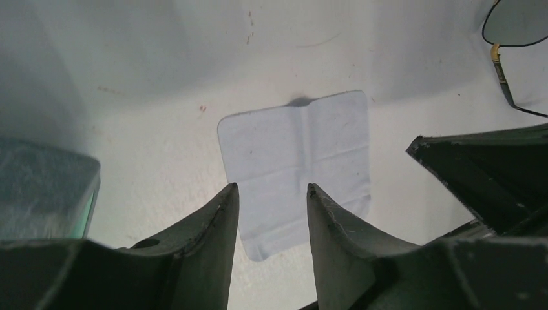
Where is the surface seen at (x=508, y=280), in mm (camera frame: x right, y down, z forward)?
(25, 14, 30)

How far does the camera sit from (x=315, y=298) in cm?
31.5

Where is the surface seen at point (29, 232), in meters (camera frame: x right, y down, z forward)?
(-0.099, 0.031, 0.111)

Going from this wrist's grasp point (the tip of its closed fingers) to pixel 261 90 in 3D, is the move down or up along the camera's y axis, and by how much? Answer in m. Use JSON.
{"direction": "up", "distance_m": 0.067}

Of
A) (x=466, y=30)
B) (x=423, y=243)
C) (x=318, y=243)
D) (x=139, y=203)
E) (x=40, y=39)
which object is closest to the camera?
(x=318, y=243)

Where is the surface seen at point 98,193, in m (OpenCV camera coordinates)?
(-0.125, 0.027, 0.195)

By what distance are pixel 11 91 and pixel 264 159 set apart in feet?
0.54

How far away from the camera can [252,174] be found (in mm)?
230

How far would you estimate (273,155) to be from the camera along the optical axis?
0.23 m

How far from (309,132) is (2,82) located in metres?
0.20

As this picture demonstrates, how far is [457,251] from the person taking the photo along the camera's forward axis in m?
0.03

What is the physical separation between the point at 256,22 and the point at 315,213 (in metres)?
0.14

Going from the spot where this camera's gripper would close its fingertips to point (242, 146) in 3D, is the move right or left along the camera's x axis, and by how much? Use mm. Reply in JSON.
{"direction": "left", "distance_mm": 25}

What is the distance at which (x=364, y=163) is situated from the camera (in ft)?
0.87

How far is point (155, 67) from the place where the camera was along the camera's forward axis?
179mm

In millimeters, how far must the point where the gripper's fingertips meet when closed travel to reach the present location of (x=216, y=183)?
86

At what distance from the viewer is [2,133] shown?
16.4cm

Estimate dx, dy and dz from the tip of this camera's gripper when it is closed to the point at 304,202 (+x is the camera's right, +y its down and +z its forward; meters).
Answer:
(0.028, 0.025, 0.109)

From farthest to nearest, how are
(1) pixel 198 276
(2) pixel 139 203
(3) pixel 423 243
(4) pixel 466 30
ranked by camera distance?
(3) pixel 423 243
(4) pixel 466 30
(2) pixel 139 203
(1) pixel 198 276

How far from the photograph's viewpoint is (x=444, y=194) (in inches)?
12.71

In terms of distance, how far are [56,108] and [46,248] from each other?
0.583 ft

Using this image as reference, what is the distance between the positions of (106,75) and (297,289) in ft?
0.87

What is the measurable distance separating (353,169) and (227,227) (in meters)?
0.18

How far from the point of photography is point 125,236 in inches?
8.38

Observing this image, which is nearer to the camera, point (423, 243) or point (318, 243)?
point (318, 243)

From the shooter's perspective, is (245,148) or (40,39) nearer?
(40,39)
